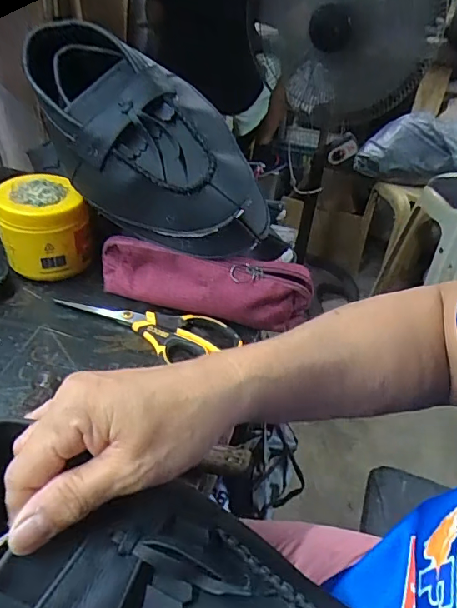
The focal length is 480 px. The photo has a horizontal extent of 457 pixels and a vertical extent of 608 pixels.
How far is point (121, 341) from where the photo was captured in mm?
479

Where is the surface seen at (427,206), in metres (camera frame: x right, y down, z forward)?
(0.506, -0.247, 1.213)

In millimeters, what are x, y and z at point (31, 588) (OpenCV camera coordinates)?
(-85, 123, 206)

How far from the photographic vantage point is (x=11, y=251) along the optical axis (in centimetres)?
52.3

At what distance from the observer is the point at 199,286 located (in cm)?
49.1

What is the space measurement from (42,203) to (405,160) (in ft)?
4.109

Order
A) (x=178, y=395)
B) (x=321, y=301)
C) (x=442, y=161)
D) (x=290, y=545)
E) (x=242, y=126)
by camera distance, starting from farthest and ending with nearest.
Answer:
(x=242, y=126), (x=321, y=301), (x=442, y=161), (x=290, y=545), (x=178, y=395)

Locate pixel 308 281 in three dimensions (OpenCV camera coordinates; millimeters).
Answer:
(83, -24, 496)

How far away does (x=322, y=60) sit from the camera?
145.7cm

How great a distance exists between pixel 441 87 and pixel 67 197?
56.85 inches

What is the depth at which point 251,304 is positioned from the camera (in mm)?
483

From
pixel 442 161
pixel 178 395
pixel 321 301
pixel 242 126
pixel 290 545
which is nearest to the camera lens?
pixel 178 395

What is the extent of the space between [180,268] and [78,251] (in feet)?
0.423

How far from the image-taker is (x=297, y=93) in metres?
1.354

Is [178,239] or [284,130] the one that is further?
[284,130]

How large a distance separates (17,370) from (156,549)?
0.276 metres

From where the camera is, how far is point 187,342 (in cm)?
46.8

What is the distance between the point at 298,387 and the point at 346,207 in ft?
5.959

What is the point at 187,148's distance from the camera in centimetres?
46.9

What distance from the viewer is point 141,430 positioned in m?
0.220

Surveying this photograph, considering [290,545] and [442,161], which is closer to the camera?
[290,545]

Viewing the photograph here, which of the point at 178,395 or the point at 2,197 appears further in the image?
the point at 2,197

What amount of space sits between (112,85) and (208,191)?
0.146 m
